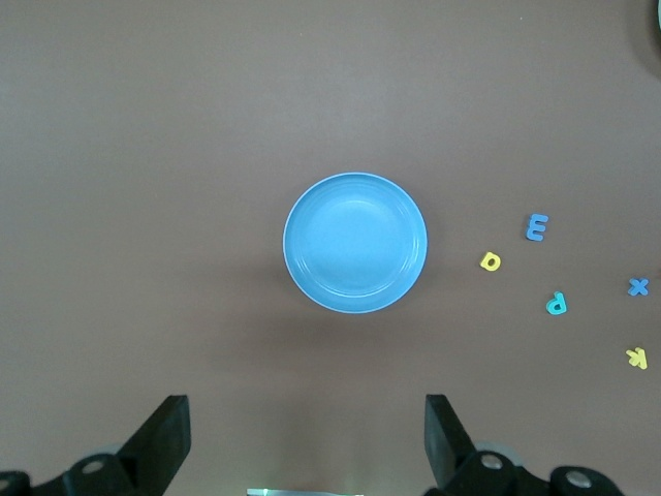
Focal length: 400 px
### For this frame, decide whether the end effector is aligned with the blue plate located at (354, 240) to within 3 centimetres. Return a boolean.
False

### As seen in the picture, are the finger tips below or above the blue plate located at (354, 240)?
Below

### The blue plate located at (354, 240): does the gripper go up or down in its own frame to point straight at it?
Up

